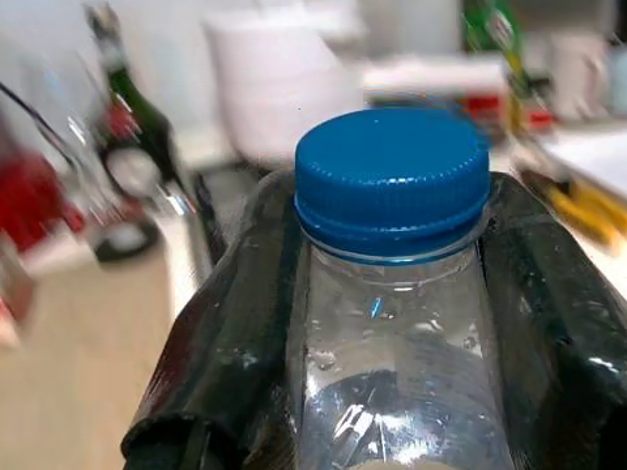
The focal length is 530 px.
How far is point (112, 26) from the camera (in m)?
0.665
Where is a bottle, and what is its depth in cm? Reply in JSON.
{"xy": [131, 132], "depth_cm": 64.5}
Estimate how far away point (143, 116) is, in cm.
67.0
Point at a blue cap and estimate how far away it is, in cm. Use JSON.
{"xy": [392, 182], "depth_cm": 6.7}
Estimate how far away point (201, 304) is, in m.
0.065
